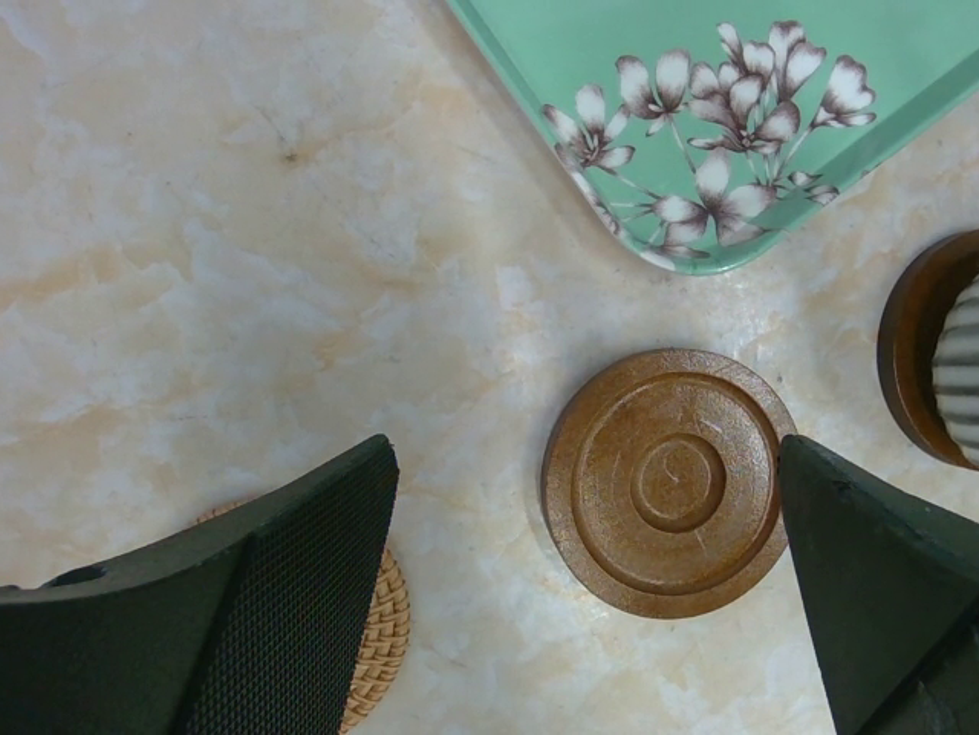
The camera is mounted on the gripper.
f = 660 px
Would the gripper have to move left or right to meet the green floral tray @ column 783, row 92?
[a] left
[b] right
b
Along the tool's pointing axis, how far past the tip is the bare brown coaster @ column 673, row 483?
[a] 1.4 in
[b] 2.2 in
b
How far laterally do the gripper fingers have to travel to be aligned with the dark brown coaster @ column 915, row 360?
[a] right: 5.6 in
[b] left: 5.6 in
a
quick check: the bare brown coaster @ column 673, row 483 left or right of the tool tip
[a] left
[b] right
b
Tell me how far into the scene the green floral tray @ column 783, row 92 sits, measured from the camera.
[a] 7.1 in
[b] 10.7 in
b
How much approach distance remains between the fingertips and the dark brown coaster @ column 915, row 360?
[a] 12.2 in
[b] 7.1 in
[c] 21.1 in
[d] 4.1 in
d
